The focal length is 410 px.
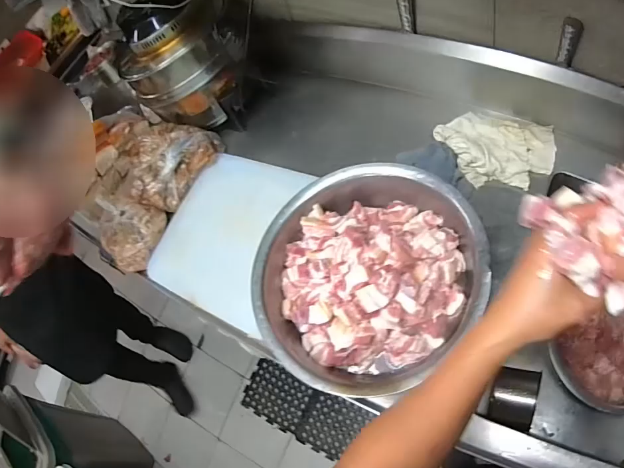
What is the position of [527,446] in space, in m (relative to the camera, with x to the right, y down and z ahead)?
(0.327, 0.341, 0.519)

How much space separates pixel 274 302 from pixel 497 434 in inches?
16.97

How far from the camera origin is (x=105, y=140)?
955 mm

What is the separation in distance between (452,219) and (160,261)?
0.670 m

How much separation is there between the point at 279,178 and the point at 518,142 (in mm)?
539

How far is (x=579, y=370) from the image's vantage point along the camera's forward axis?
0.747 metres

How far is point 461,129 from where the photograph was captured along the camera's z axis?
2.696ft

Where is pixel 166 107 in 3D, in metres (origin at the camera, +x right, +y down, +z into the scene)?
(-0.389, -0.322, 0.975)

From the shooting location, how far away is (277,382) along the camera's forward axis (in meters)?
1.621

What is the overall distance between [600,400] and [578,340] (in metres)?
0.157

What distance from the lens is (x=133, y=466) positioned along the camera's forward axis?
1.825 meters

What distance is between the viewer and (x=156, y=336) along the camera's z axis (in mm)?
1980

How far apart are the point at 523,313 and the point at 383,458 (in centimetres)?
18.9

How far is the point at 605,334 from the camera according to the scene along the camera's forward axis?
2.461ft

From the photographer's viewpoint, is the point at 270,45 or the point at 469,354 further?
the point at 270,45

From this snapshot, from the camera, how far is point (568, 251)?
0.282 meters

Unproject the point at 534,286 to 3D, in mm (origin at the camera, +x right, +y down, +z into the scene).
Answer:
(190, 44, 313)

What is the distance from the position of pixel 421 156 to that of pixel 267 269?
391 millimetres

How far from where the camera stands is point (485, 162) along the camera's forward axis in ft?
2.458
